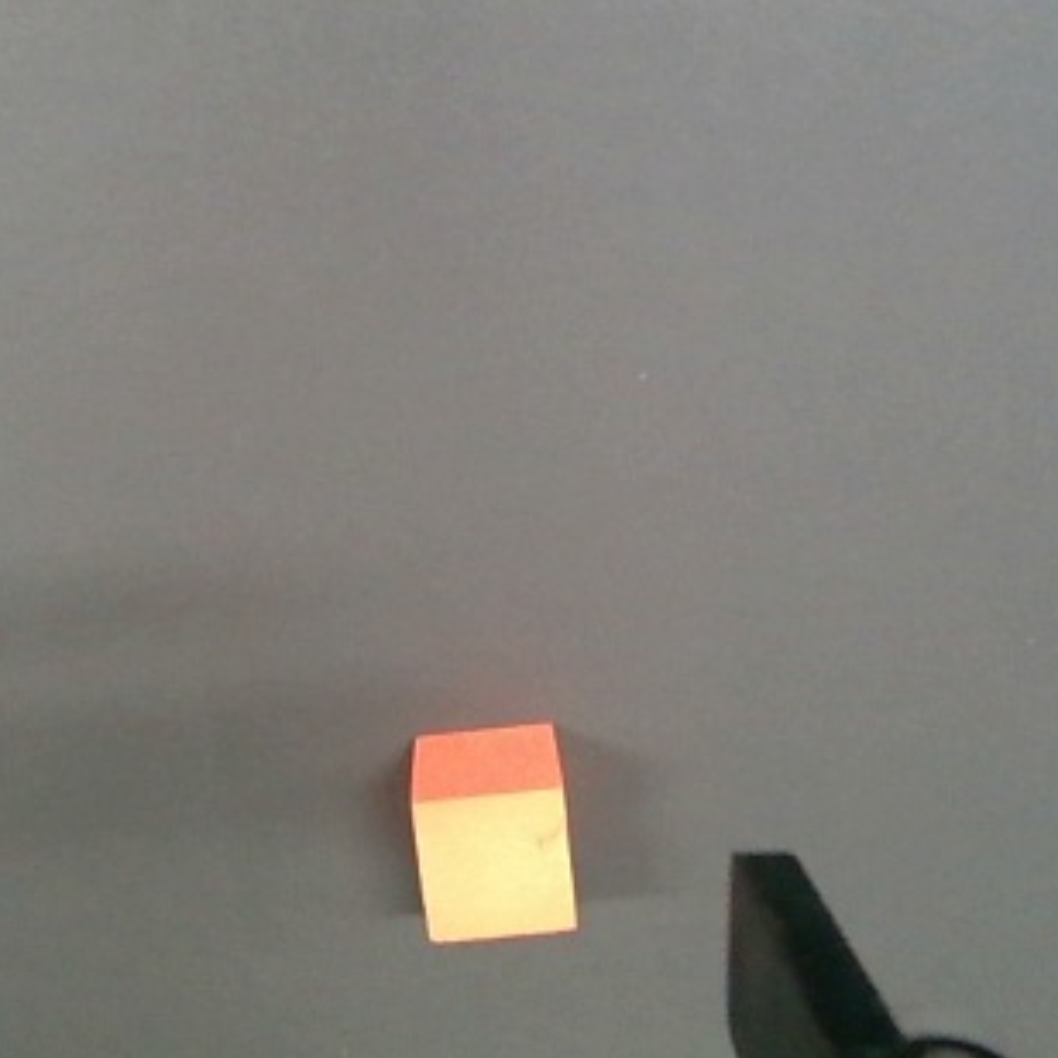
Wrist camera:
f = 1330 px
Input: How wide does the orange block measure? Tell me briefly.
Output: The physical width of the orange block comes out to 2.3 inches.
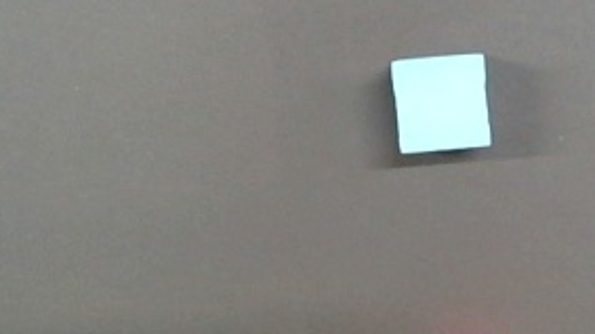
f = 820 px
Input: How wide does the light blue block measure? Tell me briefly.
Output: The physical width of the light blue block comes out to 2.3 inches.
